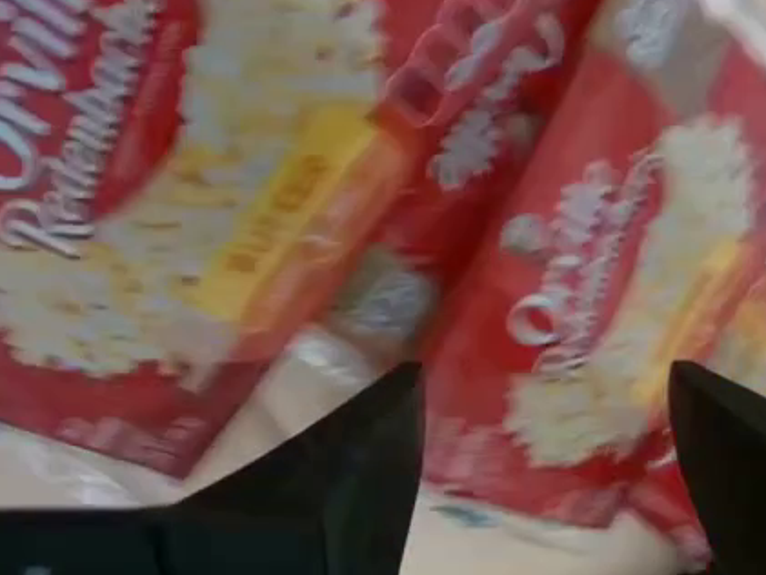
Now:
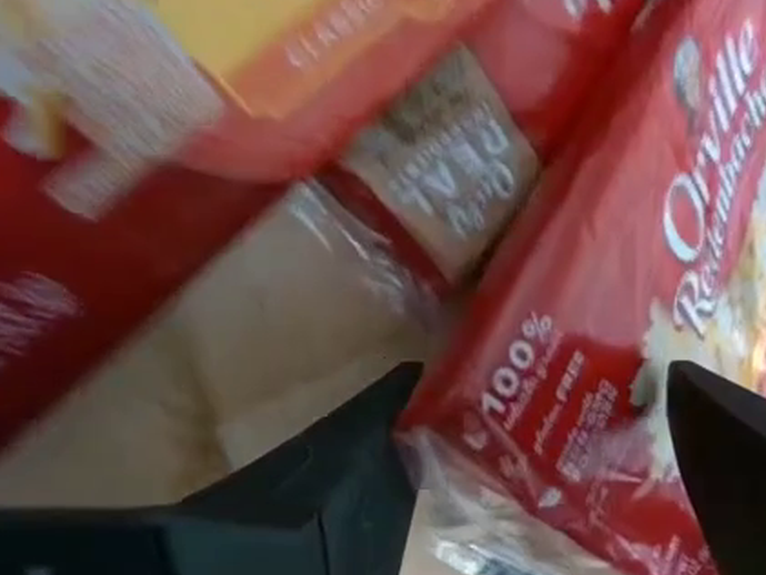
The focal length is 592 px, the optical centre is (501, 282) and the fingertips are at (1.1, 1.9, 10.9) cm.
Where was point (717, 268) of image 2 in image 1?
[587, 333]
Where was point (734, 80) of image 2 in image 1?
[586, 207]
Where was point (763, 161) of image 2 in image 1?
[639, 242]
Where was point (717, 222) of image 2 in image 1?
[582, 305]
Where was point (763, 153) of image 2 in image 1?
[638, 237]
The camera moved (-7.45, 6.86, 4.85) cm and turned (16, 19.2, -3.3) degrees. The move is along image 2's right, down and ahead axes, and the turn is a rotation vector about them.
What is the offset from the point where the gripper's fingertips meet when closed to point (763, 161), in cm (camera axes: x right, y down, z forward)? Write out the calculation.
In image 1: (639, 242)
Lens distortion: small
Corrected for the turn = (639, 242) rotated by (-16, -19.2, 3.3) degrees = (435, 412)
Disparity in x = 435 − 763 = -328 px
Pixels from centre = 435 − 501 = -66 px
Depth = (focal length × move right − pixels from centre × move ahead) / disparity = (592 × (-7.45) − (-66) × 4.85) / (-328) = (-4410.4 − (-320.1)) / (-328) = -4090.3 / (-328) = 12.5 cm
Right of the camera = (x − centre x) × depth / focal length = (763 − 501) × 12.5 / 592 = 5.5 cm
Down from the camera = (y − centre y) × depth / focal length = (161 − 282) × 12.5 / 592 = -2.6 cm
Offset = (right, down, depth) − fingertips = (5.5, -2.6, 12.5) − (1.1, 1.9, 10.9) = (4.4, -4.5, 1.6) cm
Between the fingers? no
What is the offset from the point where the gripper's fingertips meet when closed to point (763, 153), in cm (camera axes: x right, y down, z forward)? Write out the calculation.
In image 1: (638, 237)
Lens distortion: small
Corrected for the turn = (638, 237) rotated by (-16, -19.2, 3.3) degrees = (434, 407)
Disparity in x = 434 − 763 = -329 px
Pixels from centre = 434 − 501 = -67 px
Depth = (focal length × move right − pixels from centre × move ahead) / disparity = (592 × (-7.45) − (-67) × 4.85) / (-329) = (-4410.4 − (-324.95)) / (-329) = -4085.45 / (-329) = 12.4 cm
Right of the camera = (x − centre x) × depth / focal length = (763 − 501) × 12.4 / 592 = 5.5 cm
Down from the camera = (y − centre y) × depth / focal length = (153 − 282) × 12.4 / 592 = -2.7 cm
Offset = (right, down, depth) − fingertips = (5.5, -2.7, 12.4) − (1.1, 1.9, 10.9) = (4.4, -4.6, 1.5) cm
Between the fingers? no
